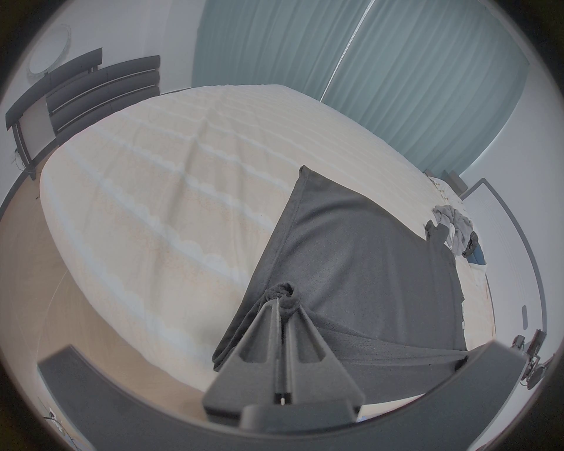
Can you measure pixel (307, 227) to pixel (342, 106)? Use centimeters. 158.8
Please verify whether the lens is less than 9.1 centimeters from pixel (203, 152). no
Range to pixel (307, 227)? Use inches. 7.7
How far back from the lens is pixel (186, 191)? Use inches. 6.6
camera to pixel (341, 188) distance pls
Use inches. 10.7
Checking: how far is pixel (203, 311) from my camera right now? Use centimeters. 11.2
